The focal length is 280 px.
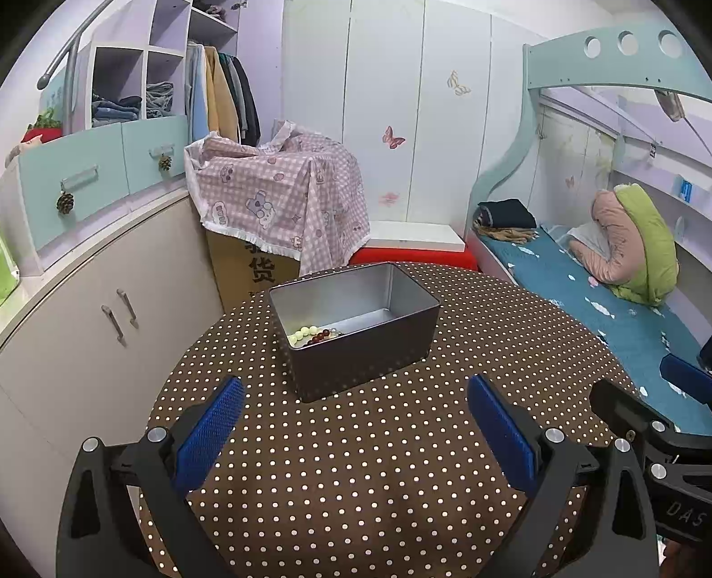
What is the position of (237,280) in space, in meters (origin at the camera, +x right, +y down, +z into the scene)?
(-0.465, -0.035, 1.026)

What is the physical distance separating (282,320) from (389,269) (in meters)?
0.13

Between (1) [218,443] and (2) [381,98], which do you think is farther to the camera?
(2) [381,98]

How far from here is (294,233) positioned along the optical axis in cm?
83.1

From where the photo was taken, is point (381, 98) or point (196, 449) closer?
point (196, 449)

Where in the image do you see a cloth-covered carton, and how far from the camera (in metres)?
(276,196), 0.799 metres

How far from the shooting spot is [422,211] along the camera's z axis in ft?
5.23

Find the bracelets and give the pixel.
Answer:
(314, 335)

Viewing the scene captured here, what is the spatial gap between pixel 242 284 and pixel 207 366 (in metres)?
0.83

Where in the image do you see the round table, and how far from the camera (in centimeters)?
(380, 470), 17.8 centimeters

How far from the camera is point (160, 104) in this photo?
2.216 ft

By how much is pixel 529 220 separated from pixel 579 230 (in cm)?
34.5

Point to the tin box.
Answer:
(357,326)

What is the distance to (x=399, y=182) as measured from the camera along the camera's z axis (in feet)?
4.95

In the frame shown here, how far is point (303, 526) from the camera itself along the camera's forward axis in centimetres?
13.6

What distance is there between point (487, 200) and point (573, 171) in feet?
2.39

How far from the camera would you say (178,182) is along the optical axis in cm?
84.2

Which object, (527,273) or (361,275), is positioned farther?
(527,273)

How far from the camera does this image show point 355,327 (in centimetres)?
32.0

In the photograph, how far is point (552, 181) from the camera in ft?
4.56

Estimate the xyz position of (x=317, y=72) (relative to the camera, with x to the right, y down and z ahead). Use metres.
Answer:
(-0.207, -1.173, 1.164)
